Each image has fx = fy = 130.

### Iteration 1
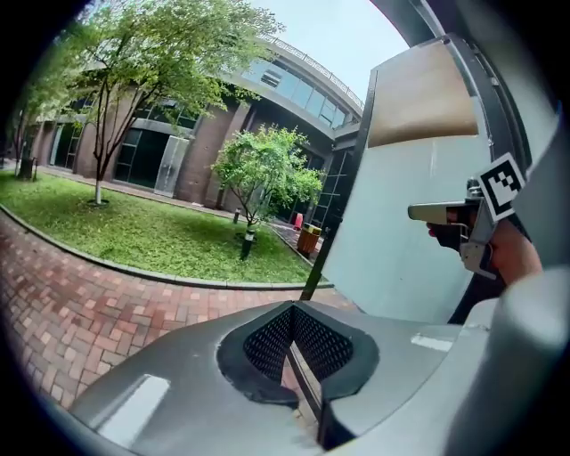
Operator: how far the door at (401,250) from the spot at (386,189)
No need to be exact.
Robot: 0.3 m.
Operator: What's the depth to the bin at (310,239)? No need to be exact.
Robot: 3.5 m.
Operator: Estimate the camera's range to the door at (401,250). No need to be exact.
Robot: 0.4 m.

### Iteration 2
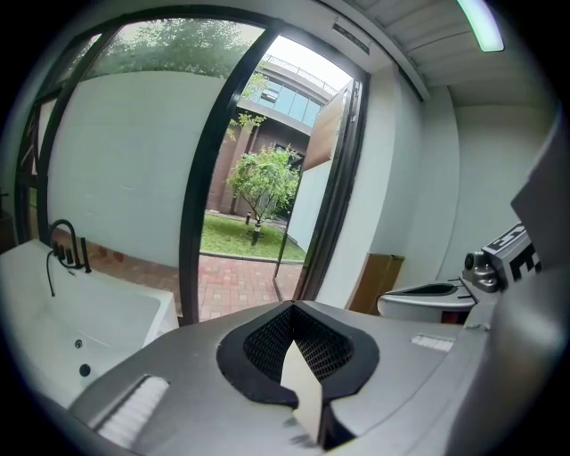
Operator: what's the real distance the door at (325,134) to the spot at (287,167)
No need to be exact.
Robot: 2.7 m.
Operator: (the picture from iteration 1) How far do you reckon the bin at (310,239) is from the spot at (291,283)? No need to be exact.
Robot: 1.7 m.
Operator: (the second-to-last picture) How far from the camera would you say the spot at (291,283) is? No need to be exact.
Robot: 1.9 m.
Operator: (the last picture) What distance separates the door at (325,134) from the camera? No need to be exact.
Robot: 1.1 m.
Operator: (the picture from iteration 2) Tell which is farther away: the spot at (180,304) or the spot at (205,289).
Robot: The spot at (205,289).
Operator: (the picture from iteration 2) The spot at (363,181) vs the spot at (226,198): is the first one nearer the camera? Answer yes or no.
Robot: Yes.
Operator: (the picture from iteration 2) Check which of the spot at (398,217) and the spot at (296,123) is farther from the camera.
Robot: The spot at (296,123).
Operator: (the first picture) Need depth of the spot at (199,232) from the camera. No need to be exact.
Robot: 2.6 m.
